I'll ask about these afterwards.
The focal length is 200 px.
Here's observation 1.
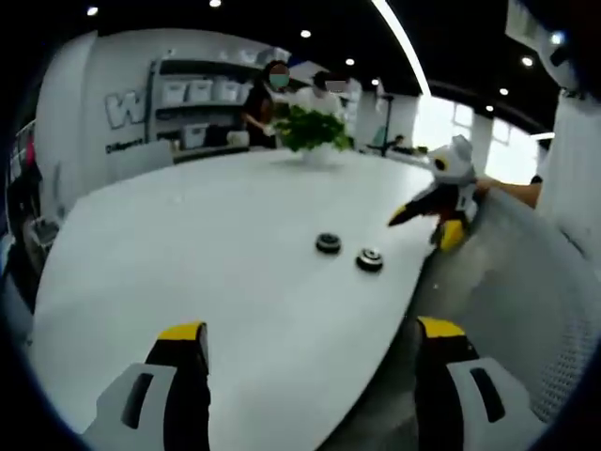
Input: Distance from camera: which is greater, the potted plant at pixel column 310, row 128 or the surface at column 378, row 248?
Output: The potted plant at pixel column 310, row 128
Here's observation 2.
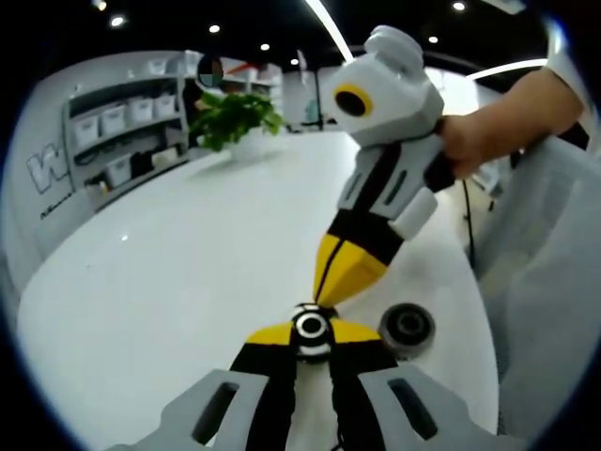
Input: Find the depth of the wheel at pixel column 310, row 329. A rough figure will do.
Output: 120 mm
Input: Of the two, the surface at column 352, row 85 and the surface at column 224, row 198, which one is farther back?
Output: The surface at column 224, row 198
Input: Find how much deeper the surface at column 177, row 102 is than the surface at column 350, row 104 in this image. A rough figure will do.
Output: 1491 mm
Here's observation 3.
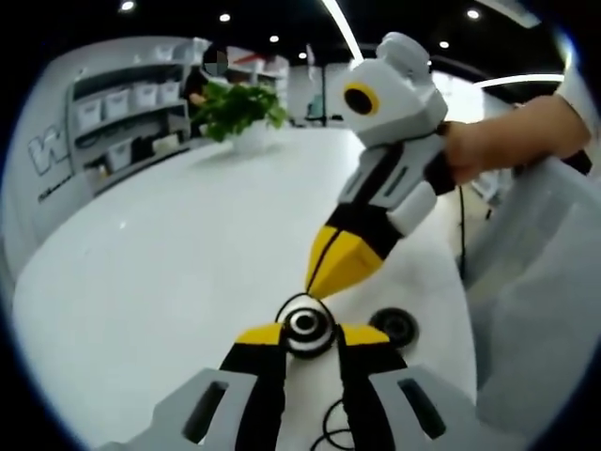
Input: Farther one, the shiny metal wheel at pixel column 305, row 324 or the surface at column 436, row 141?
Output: The shiny metal wheel at pixel column 305, row 324
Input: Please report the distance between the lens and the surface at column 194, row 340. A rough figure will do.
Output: 130 mm
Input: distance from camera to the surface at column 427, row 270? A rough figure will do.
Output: 193 mm
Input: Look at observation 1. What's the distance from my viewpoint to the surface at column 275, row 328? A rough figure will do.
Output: 193 mm
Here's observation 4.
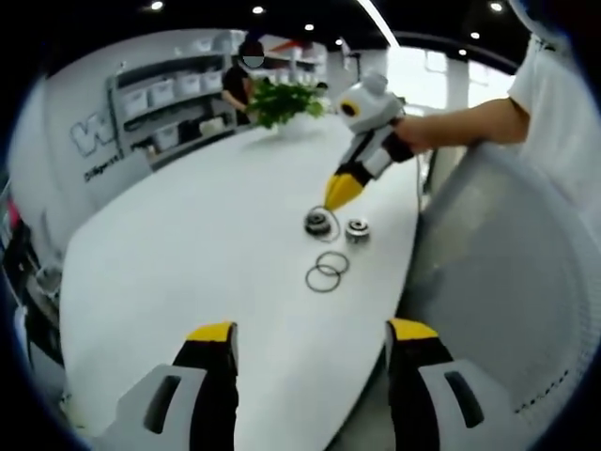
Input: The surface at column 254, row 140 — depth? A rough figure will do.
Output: 962 mm
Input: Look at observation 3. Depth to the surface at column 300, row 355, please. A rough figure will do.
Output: 118 mm
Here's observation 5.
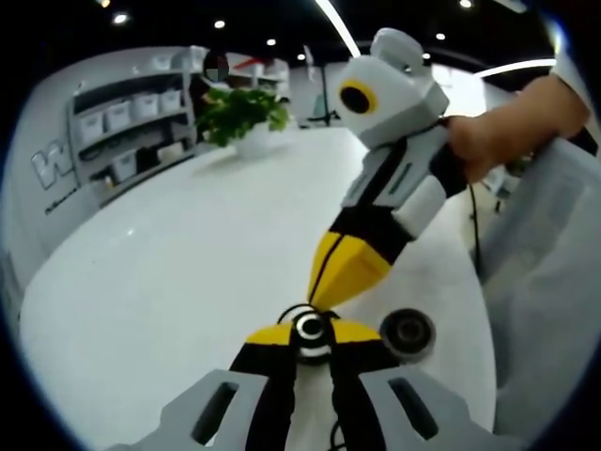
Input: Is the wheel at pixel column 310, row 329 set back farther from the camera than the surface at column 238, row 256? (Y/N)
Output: N
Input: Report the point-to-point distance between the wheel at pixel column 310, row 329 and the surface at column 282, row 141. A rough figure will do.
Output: 1032 mm
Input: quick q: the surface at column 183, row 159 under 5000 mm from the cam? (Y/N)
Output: Y
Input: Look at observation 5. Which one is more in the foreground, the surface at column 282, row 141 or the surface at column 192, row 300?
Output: The surface at column 192, row 300
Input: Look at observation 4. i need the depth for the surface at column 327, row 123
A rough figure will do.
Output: 1215 mm
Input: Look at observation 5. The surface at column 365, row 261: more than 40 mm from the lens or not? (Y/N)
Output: Y
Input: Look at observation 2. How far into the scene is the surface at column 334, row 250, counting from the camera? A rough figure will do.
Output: 130 mm
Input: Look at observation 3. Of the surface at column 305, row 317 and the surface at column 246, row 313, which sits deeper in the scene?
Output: The surface at column 246, row 313
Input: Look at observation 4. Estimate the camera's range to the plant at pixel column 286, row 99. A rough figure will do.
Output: 713 mm
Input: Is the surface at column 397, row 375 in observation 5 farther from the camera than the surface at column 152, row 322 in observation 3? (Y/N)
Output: N
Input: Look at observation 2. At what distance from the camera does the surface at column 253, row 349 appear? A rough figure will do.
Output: 76 mm
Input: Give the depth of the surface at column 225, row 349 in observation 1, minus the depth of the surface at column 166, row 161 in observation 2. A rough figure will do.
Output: -1678 mm
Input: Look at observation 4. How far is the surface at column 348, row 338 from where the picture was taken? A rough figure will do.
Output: 183 mm
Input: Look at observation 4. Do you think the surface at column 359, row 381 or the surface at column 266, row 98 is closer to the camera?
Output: The surface at column 359, row 381
